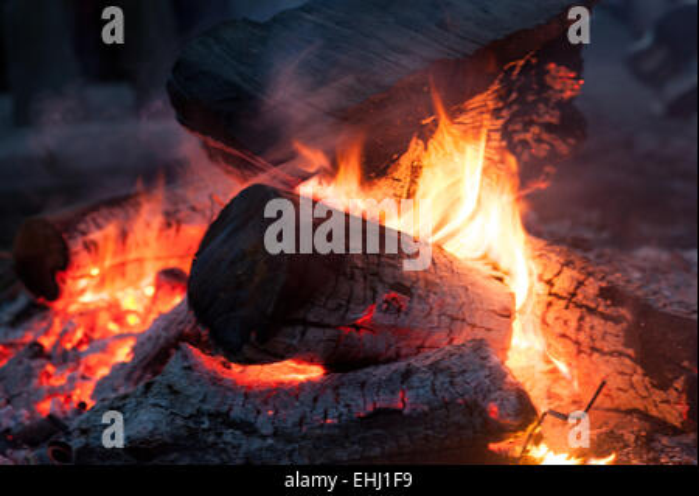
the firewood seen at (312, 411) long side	37.0 cm
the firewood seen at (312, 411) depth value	49.6 cm
